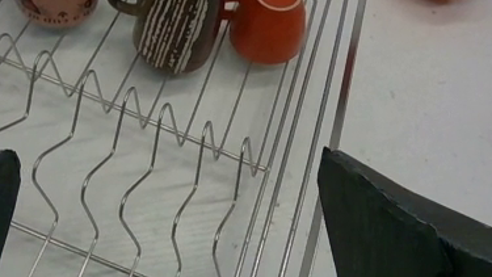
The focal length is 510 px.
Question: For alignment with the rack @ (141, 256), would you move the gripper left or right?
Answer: left

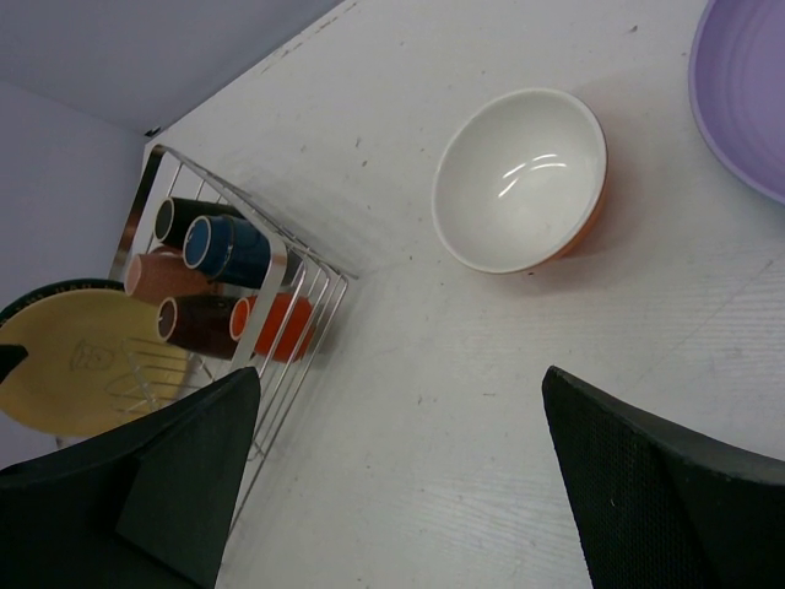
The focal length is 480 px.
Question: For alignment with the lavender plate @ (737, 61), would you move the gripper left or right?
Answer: right

